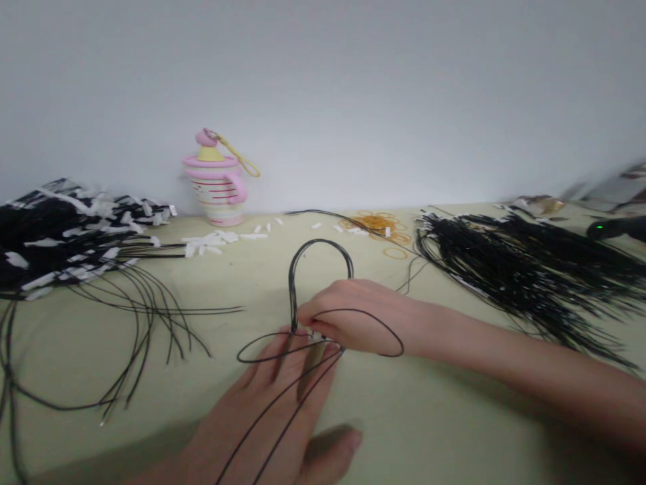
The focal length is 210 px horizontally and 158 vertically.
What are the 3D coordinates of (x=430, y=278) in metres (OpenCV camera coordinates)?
(0.172, 0.077, 0.344)

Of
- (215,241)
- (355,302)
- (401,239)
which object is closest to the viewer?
(355,302)

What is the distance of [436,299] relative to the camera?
0.30 meters

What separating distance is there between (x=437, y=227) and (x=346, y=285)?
44.3 centimetres

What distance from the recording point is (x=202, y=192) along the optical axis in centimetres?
38.9

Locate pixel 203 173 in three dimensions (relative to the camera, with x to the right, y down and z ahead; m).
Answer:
(-0.208, -0.158, 0.368)

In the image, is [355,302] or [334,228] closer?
[355,302]

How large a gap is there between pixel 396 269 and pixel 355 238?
0.12 meters

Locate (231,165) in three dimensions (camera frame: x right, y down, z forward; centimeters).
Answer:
(-16.5, -18.6, 38.5)

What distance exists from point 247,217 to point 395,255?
341mm

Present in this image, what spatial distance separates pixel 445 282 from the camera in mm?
336

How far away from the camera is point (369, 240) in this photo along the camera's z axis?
44.9 cm

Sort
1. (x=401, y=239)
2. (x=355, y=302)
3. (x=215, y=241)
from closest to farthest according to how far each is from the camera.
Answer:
(x=355, y=302), (x=215, y=241), (x=401, y=239)

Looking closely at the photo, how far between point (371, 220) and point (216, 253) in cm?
36.8

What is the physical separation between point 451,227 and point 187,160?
590mm

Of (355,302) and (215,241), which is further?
(215,241)

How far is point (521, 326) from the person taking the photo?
274 millimetres

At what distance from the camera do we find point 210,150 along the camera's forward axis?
365 millimetres

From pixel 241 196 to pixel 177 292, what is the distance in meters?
0.22

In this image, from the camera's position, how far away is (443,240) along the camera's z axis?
1.537 ft

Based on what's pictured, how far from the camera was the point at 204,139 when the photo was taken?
0.35 m

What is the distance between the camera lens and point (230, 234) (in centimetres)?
41.7
